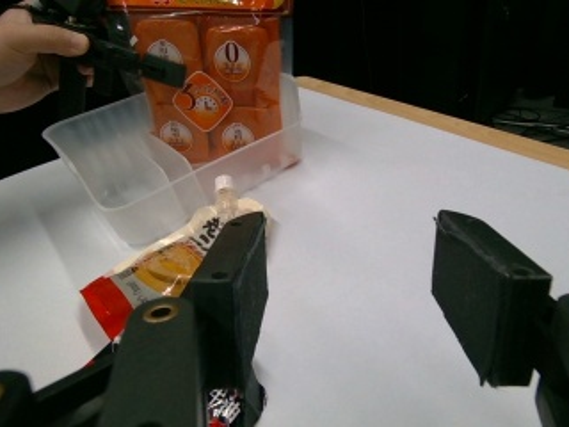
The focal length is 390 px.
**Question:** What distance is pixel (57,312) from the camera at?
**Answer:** 33 centimeters

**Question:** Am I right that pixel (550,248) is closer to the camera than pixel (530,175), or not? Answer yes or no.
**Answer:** yes

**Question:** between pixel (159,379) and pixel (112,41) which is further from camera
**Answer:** pixel (112,41)

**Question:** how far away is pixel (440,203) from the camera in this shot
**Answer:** 35 centimeters

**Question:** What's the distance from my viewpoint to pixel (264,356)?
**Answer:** 26 centimeters

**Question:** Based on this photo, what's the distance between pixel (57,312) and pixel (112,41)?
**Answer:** 26 centimeters

